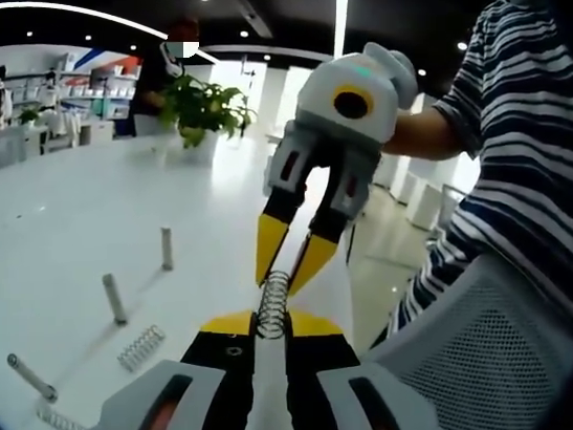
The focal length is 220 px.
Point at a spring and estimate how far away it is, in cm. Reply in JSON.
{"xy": [272, 309], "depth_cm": 11.6}
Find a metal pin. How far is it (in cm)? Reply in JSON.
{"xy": [109, 282], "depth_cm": 13.7}
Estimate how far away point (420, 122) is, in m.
0.259
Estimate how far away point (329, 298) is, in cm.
26.2
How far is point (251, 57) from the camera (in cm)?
433.6
